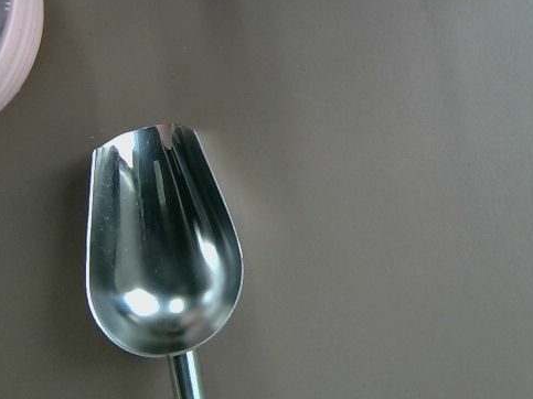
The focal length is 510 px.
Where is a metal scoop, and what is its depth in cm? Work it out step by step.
Position in the image: (164, 240)
Edge pixels: (86, 270), (243, 270)
Apparent span = 243 - 86 = 157 px
Actual span ≈ 9.8 cm
Depth = focal length × actual span / apparent span = 510 × 9.8 / 157 = 31.8 cm
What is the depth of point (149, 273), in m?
0.33
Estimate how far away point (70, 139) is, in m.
0.35
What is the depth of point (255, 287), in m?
0.35
